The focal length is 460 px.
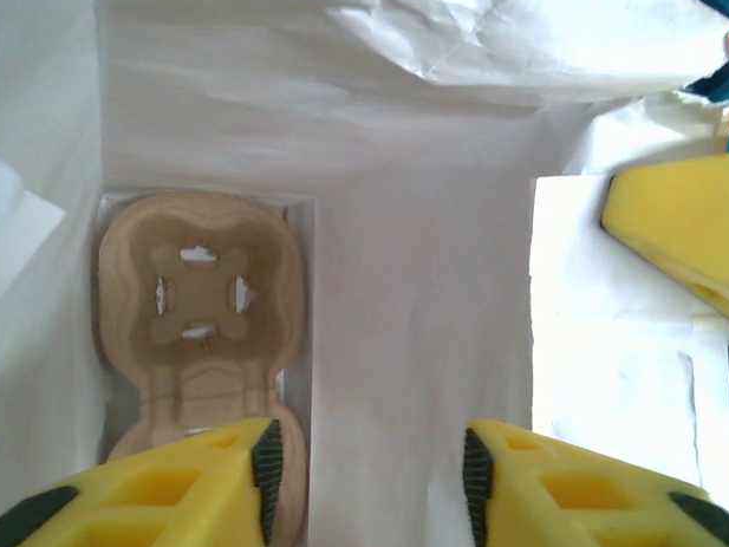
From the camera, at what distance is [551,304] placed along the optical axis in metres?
0.117

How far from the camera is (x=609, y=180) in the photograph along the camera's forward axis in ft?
0.368

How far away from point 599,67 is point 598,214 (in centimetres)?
3.4

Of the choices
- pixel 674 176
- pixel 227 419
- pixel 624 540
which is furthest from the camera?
pixel 227 419

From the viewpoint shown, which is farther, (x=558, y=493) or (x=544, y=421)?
(x=544, y=421)

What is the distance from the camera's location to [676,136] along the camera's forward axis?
107 millimetres

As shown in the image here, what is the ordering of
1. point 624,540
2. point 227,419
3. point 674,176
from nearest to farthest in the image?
point 624,540 < point 674,176 < point 227,419

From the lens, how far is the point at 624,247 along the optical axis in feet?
0.373

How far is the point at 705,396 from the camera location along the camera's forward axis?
0.376 feet

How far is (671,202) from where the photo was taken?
3.90 inches

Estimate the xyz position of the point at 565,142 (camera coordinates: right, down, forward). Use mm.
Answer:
(51, -33, 115)

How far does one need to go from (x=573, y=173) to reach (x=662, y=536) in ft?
0.276

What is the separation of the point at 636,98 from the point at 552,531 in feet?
0.328

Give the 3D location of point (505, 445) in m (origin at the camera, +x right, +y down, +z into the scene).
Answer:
(0.023, 0.029, 0.076)

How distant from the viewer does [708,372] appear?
0.114m

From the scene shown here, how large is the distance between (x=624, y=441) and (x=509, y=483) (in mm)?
69

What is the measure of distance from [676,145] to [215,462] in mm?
119

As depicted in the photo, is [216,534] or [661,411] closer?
[216,534]

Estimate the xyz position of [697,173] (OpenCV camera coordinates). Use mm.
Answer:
(70, -21, 96)

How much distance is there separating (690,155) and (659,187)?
13 millimetres

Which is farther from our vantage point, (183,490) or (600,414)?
(600,414)

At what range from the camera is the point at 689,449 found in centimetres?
11.4

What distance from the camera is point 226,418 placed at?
20.9 cm
